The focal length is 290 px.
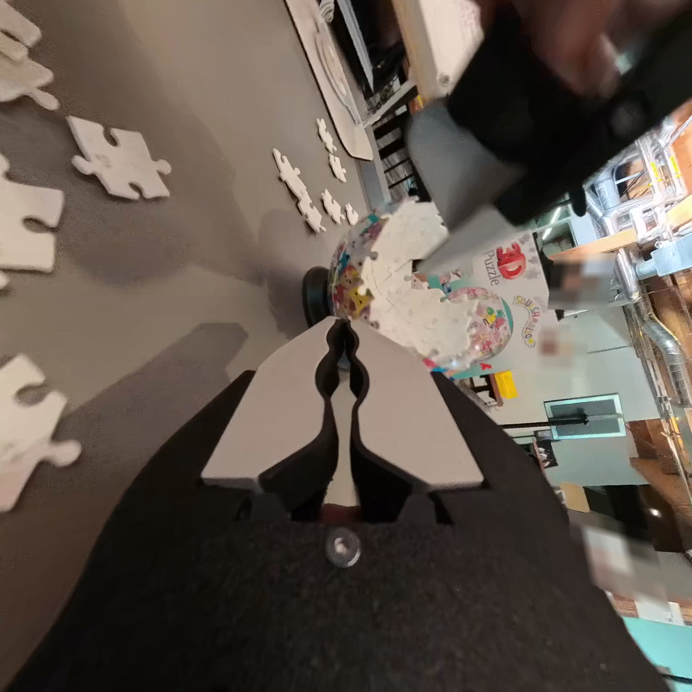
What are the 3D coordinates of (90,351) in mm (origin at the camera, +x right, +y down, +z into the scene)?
(-83, 2, 94)

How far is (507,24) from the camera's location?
0.260 ft

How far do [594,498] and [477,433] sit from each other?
15.357 ft

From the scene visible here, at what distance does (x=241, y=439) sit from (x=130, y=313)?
0.242 feet

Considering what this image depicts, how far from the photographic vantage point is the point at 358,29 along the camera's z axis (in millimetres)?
547

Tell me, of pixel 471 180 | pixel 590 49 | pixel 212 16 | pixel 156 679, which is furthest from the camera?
pixel 212 16

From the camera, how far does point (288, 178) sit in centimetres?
23.0

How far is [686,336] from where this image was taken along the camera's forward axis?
4.114 meters

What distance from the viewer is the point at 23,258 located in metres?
0.084

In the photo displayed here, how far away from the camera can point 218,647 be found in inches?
1.54

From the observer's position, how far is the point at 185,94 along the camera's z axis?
0.159 metres

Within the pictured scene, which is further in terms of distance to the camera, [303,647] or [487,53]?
[487,53]

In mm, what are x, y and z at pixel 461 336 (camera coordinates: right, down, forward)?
(72, -6, 181)

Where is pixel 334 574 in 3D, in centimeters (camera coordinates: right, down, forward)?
(-0.2, 3.6, 4.6)

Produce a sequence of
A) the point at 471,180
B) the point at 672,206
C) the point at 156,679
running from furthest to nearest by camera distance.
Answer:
1. the point at 672,206
2. the point at 471,180
3. the point at 156,679

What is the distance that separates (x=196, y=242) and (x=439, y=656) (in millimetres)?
162

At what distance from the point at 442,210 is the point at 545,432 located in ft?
17.904

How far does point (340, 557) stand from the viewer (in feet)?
0.171

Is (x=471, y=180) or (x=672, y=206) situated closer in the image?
(x=471, y=180)

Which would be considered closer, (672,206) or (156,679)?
(156,679)

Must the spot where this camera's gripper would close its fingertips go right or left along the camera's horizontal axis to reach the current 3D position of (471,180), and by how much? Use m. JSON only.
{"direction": "right", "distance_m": 0.049}

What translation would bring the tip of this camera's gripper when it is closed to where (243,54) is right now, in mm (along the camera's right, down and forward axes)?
(-79, -215, 81)

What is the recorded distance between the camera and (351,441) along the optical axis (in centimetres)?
7.6

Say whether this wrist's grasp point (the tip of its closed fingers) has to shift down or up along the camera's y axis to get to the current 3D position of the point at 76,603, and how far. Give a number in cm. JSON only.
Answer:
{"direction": "down", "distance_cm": 5.1}

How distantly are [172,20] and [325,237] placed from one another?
15.7 centimetres

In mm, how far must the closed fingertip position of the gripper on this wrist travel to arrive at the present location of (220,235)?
84

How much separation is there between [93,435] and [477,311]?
1.532ft
